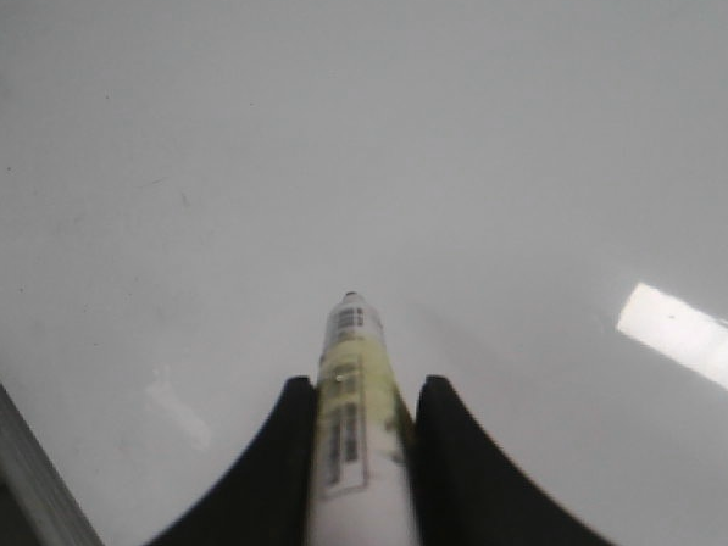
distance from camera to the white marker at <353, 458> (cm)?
Approx. 8.4 centimetres.
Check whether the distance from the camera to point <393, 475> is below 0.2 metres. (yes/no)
Yes.
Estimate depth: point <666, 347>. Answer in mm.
Approx. 220 millimetres.
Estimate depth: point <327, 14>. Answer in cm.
Approx. 33.0 centimetres.
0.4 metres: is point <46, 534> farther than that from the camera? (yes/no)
No.
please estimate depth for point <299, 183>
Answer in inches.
Approx. 11.6 inches.
